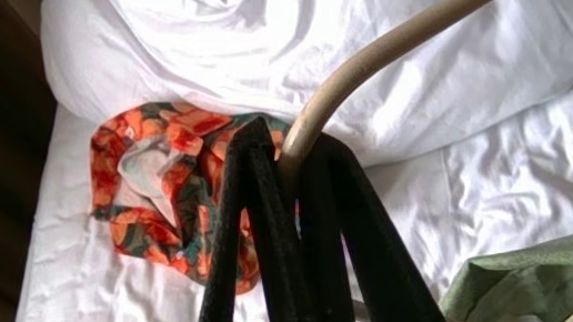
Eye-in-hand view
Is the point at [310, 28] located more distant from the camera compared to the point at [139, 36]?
No
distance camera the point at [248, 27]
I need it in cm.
I'd estimate 90.5 centimetres.
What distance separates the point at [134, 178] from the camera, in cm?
The point at [134, 178] sits about 105.8 centimetres away.
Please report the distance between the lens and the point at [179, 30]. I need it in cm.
Maybe 95.7 centimetres.
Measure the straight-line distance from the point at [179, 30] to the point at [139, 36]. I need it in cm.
Looks like 11.3 centimetres.
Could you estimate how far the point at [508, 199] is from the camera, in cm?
Roughly 83.9 centimetres from the viewpoint.
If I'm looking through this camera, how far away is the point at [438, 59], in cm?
About 85.1 centimetres from the camera.
